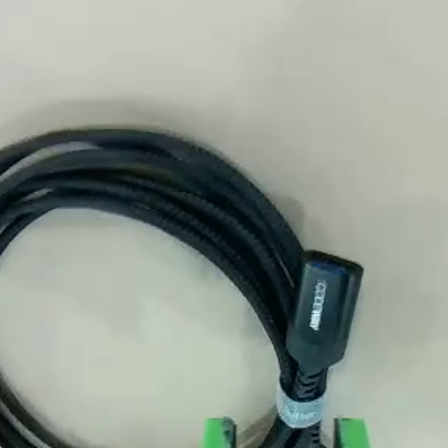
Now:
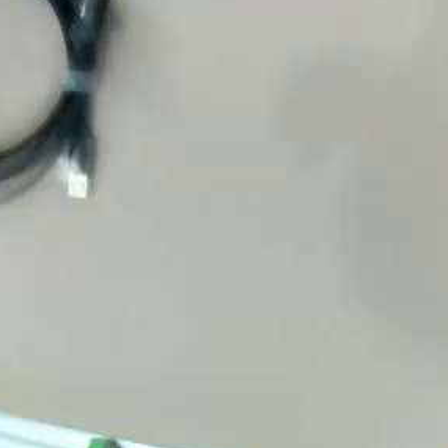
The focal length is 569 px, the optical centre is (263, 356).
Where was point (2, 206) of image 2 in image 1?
out of view
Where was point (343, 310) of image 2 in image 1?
out of view
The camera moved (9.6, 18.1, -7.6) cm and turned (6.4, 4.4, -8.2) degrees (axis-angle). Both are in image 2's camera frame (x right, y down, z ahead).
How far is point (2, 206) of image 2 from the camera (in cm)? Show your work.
In image 1: out of view, so can't triangulate
Depth: about 30.0 cm
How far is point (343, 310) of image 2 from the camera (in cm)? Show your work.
In image 1: out of view, so can't triangulate
Depth: about 31.7 cm
